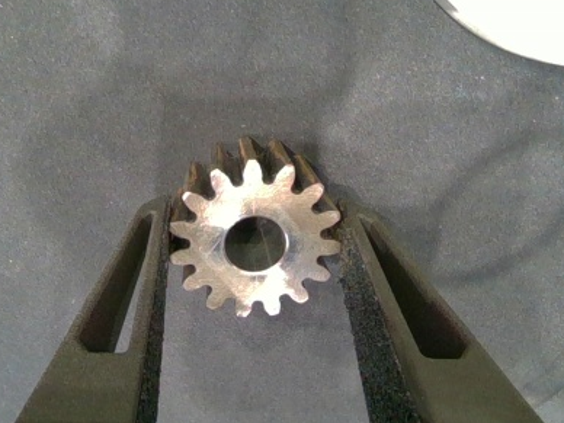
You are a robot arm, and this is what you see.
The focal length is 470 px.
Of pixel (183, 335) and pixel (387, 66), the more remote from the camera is pixel (183, 335).
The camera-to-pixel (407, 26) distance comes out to 0.13 m.
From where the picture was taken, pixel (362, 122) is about 0.13 m away.
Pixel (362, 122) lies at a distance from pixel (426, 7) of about 0.03 m.
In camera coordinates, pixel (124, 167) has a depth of 0.13 m.
